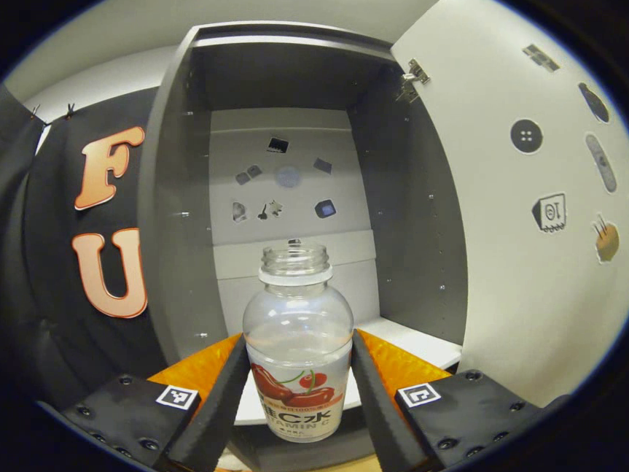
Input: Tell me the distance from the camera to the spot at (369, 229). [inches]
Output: 21.3 in.
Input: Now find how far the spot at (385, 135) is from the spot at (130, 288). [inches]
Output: 32.2 in.
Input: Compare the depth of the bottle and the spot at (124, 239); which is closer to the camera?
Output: The bottle.
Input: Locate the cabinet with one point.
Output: (182, 182)
